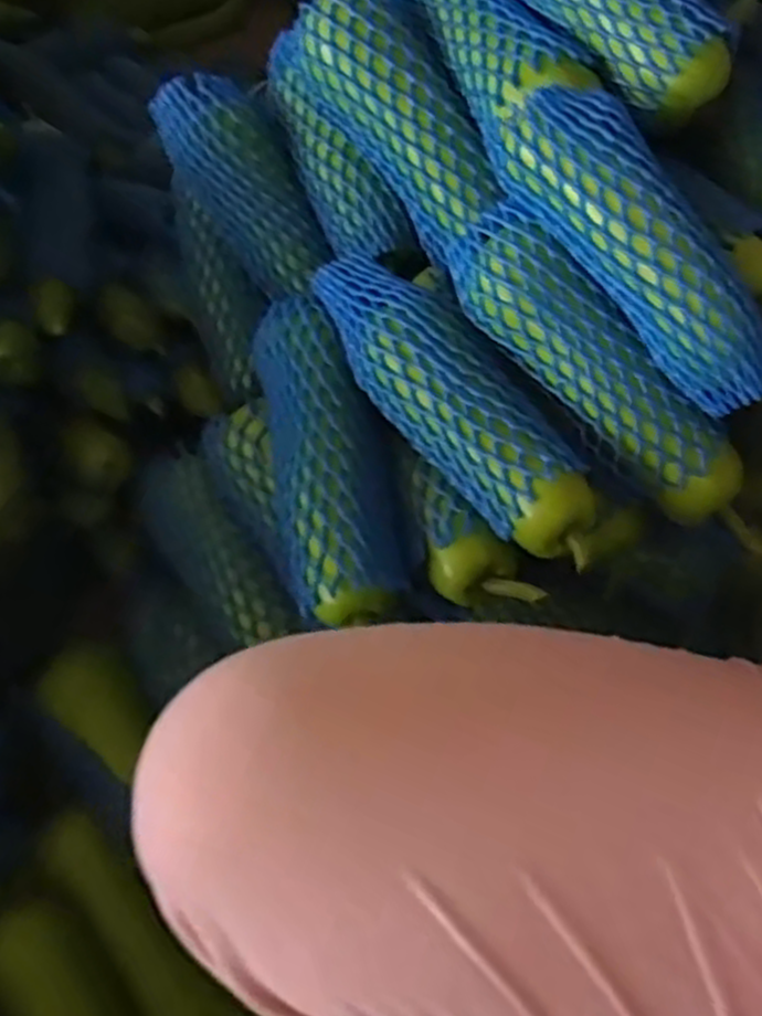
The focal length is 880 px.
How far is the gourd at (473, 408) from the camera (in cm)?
57.9
